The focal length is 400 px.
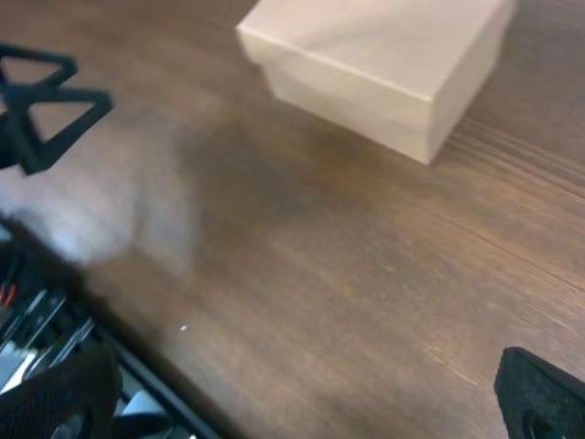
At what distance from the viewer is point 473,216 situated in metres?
0.340

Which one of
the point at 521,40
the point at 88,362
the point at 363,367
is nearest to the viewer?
the point at 88,362

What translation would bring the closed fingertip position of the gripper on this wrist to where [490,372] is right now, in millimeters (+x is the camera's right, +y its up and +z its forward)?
(146, -81, 197)

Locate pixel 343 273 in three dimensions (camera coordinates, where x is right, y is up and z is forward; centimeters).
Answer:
(4.6, -4.8, 35.3)

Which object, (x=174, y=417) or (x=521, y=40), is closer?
(x=174, y=417)

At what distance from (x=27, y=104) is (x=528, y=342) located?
0.408 m

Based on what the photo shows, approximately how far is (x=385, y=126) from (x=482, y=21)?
0.354 feet

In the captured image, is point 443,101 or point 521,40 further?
point 521,40

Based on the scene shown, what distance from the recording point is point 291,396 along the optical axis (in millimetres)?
326

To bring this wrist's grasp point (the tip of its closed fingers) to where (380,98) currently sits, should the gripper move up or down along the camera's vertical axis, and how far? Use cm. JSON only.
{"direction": "up", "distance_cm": 13.2}

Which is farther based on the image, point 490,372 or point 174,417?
point 174,417

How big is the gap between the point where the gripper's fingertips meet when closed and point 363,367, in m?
0.246

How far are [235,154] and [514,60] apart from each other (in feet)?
1.000

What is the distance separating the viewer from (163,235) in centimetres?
42.3

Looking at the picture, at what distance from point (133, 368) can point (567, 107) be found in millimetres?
462

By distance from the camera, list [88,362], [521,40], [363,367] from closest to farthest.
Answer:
[88,362] < [363,367] < [521,40]

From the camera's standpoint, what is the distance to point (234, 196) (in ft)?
1.368

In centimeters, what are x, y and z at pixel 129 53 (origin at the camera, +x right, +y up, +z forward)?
(-22.6, 23.2, 55.7)

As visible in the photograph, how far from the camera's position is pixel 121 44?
570 mm

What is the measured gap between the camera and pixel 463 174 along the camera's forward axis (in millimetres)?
356

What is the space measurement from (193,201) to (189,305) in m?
0.111

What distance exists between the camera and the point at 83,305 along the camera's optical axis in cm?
41.0

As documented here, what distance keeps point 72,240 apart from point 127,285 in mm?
100

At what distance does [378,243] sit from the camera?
355 mm

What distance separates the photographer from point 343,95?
0.350m

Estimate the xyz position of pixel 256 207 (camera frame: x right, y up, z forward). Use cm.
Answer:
(-3.6, 1.2, 40.5)

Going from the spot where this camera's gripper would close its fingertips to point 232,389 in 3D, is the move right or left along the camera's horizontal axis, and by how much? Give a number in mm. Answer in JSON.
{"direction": "left", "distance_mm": 56}
